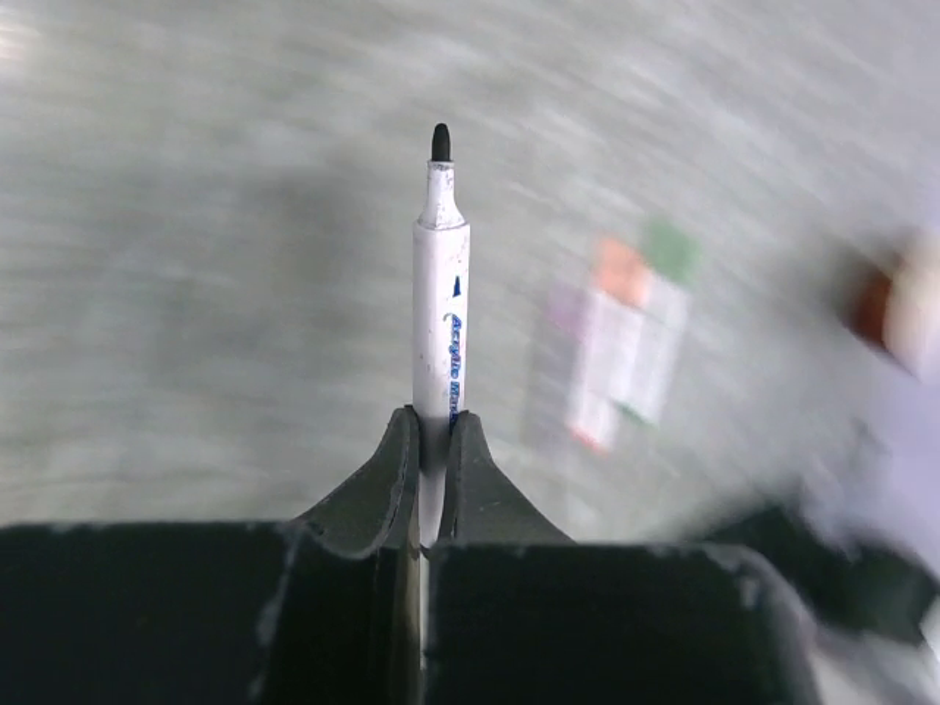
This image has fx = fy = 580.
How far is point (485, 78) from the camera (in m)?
0.247
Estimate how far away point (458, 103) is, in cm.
24.3
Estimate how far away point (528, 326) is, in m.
0.305
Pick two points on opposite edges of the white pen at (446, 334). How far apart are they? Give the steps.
True size ≈ 1.2 cm
Edge pixels: (413, 334), (466, 334)
Size in pixels = 466 - 413 = 53 px
